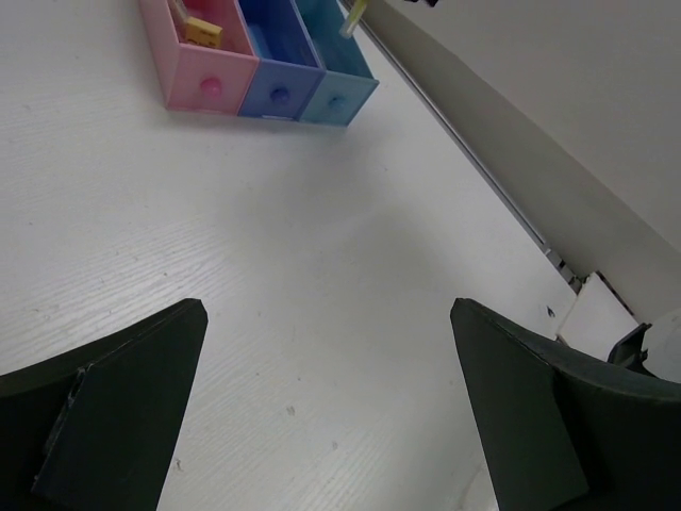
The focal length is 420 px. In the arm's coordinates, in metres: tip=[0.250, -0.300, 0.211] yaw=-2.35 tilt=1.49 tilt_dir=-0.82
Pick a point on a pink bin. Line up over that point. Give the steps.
Pink bin: pixel (202, 79)
Where the gripper would land: (205, 421)
Offset right in the image ≈ -0.068 m
Offset up in the image ≈ 0.288 m
Image right, in the arm's axes = (cos(yaw), sin(yaw)) = (cos(-2.35), sin(-2.35)) = (-0.703, -0.711)
Image up, in the arm's axes = (-sin(yaw), cos(yaw)) = (0.711, -0.703)
Move = offset right × image right + offset up × image up = -0.068 × (-0.703, -0.711) + 0.288 × (0.711, -0.703) = (0.253, -0.154) m
Target = tip + move = (0.250, -0.300) + (0.253, -0.154) = (0.503, -0.454) m
Distance to move = √(0.253² + (-0.154)²) = 0.296 m
Lined up before moving (within 0.02 m)? 0.296 ≥ 0.02, so no
